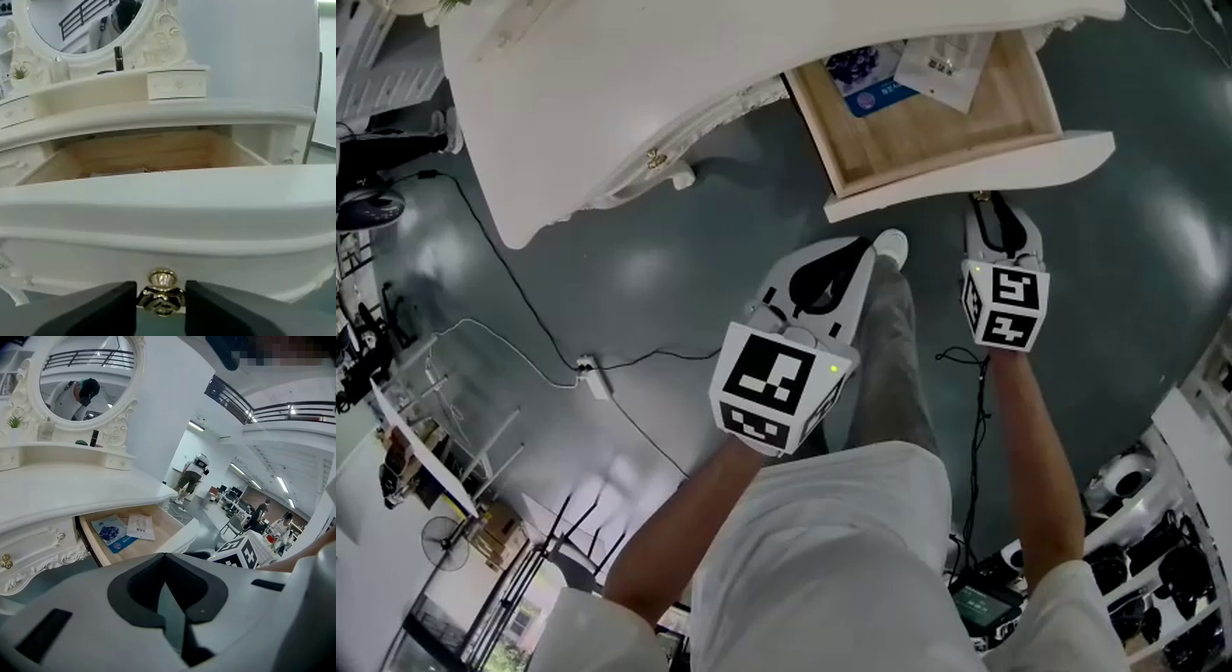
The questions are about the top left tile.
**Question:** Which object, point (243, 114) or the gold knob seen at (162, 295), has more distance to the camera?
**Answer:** point (243, 114)

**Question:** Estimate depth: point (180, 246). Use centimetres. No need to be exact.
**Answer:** 10 centimetres

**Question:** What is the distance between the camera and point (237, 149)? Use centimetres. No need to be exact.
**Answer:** 26 centimetres

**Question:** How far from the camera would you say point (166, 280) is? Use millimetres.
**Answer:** 99 millimetres

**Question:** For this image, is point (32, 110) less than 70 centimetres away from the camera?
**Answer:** yes

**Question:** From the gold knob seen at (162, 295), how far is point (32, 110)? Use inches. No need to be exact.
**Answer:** 26 inches

